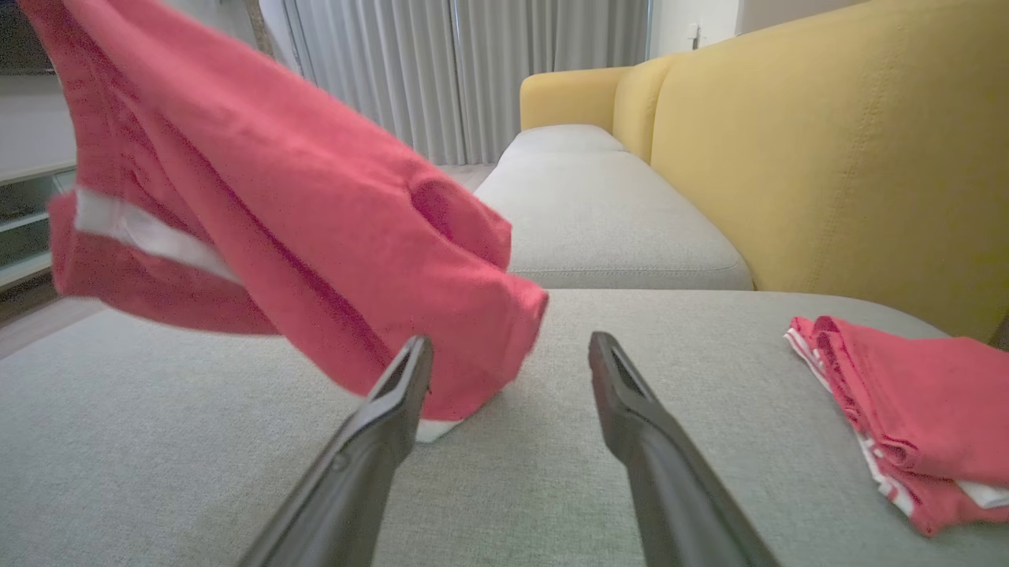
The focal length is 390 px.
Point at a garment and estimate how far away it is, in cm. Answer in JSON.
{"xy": [314, 220], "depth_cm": 19.2}
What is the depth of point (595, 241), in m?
0.64
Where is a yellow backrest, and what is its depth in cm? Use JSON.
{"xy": [827, 157], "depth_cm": 47.3}
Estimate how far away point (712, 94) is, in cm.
84.8
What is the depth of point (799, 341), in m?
0.32
